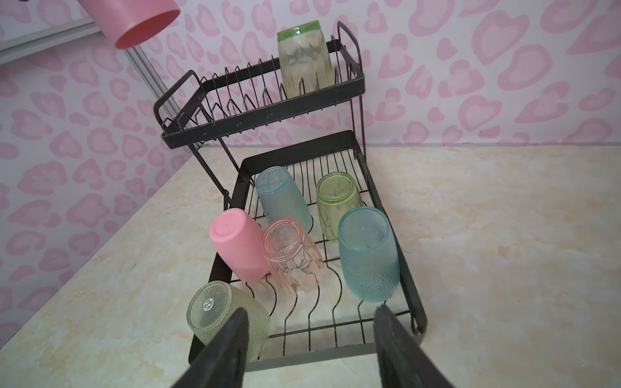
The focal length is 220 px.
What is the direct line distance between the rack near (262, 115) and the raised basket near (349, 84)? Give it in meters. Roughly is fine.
0.11 m

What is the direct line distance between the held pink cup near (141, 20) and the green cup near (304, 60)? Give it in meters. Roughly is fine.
0.18 m

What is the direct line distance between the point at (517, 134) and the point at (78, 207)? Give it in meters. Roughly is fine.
1.10 m

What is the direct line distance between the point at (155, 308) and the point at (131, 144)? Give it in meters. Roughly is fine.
0.52 m

